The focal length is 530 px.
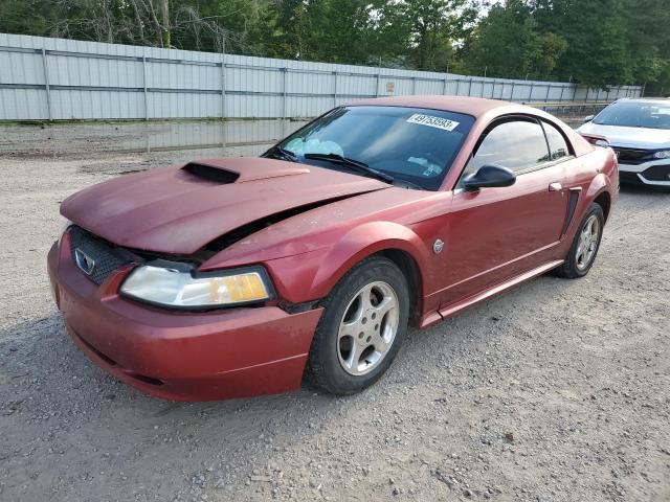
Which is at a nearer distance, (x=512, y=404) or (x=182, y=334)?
(x=182, y=334)

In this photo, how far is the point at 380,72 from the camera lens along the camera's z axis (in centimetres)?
2298

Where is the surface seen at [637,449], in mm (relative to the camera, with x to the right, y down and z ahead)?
(1481, 973, 2607)

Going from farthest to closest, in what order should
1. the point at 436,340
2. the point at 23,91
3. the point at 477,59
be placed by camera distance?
the point at 477,59
the point at 23,91
the point at 436,340

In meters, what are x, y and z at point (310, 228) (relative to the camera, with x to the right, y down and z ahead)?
(-0.12, -0.11, 2.49)

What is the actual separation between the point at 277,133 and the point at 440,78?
41.1 feet

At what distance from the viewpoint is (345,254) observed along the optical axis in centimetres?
252

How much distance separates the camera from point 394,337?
2.99 metres

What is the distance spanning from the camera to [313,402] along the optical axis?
2.82m

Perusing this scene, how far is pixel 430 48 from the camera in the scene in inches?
1721

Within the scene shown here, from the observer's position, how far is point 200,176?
3170 millimetres

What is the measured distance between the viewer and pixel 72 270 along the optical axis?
2674 mm

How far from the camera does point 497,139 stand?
3650mm

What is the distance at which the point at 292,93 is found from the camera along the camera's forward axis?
20.7m

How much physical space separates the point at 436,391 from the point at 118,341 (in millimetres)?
1707

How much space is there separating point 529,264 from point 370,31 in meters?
42.2

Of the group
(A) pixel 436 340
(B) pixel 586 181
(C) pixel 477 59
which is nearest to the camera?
(A) pixel 436 340

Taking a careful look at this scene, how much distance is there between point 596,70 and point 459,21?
11.5 meters

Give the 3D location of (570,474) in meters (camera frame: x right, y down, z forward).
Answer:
(1.06, 1.01, 2.40)

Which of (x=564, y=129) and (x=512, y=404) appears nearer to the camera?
(x=512, y=404)

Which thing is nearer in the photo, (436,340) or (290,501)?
(290,501)

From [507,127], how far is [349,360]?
2107 mm

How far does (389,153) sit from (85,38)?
2636 cm
